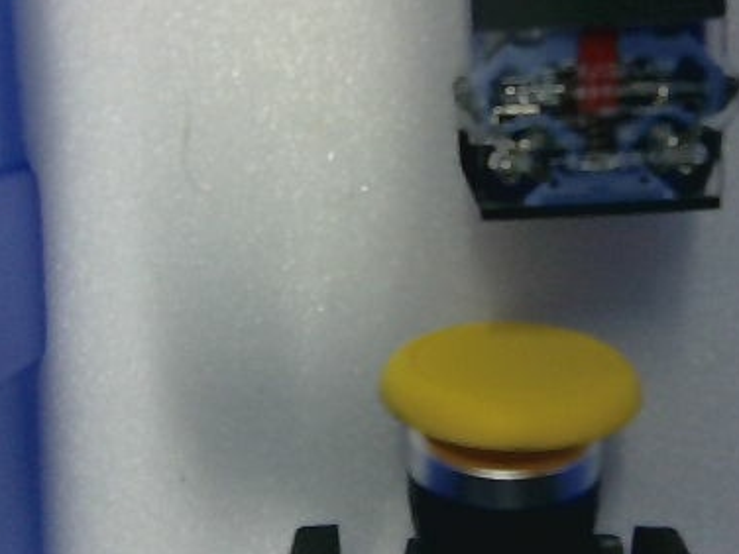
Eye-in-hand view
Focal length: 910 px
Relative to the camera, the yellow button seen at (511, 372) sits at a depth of 0.135 m.
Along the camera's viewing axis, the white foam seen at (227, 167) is 0.152 m out.
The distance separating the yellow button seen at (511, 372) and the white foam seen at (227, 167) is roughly 0.058 m.
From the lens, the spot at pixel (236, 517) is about 0.166 m away.
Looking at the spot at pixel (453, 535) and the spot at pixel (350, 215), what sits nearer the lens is the spot at pixel (453, 535).
